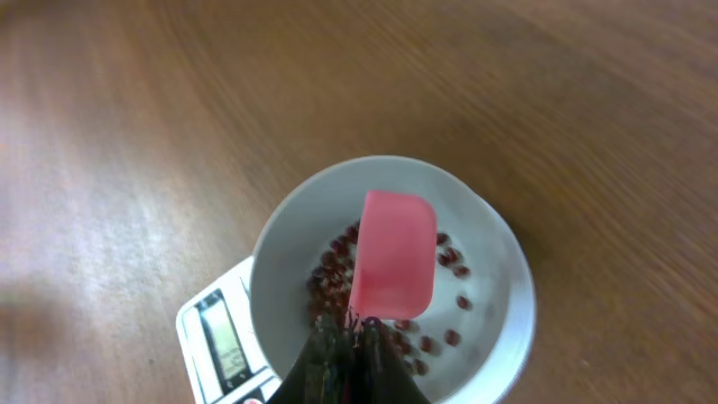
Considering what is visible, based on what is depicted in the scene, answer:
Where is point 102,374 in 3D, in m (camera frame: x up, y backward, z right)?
(-0.131, -0.274, -0.193)

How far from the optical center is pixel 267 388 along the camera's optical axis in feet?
0.712

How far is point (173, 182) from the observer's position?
34.1 cm

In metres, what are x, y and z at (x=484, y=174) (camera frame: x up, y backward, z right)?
(0.019, -0.262, 0.092)

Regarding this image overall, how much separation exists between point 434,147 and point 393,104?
0.058 m

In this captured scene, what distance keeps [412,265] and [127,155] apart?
0.375 m

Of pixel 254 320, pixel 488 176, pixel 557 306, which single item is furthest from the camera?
pixel 488 176

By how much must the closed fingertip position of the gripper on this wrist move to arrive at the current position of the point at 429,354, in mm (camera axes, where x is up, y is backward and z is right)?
(-41, -86, 37)

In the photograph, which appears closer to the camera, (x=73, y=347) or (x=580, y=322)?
(x=580, y=322)

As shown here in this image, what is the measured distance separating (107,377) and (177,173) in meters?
0.176

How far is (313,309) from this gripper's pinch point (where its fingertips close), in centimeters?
11.5

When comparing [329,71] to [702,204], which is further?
[329,71]

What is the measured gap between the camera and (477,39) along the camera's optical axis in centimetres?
32.0

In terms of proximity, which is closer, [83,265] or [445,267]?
[445,267]

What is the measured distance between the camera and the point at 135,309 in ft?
0.956

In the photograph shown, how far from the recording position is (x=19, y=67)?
52.4 cm

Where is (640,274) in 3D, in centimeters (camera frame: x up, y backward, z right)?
(-4.2, -21.0, 16.5)

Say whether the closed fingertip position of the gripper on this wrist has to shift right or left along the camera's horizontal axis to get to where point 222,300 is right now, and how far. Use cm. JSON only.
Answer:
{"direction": "left", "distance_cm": 9.2}

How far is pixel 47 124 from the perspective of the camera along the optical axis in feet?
1.453

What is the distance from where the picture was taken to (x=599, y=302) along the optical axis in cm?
20.9

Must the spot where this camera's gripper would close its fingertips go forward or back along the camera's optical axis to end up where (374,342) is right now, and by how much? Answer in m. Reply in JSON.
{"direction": "back", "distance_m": 0.019}

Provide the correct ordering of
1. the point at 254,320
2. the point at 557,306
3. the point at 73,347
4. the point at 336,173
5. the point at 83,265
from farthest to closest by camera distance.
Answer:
the point at 83,265 → the point at 73,347 → the point at 557,306 → the point at 336,173 → the point at 254,320

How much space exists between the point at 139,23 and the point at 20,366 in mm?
424

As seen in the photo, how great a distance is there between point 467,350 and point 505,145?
0.158m

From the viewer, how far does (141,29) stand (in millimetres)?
480

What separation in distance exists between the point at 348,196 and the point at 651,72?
0.806ft

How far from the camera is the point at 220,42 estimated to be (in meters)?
0.419
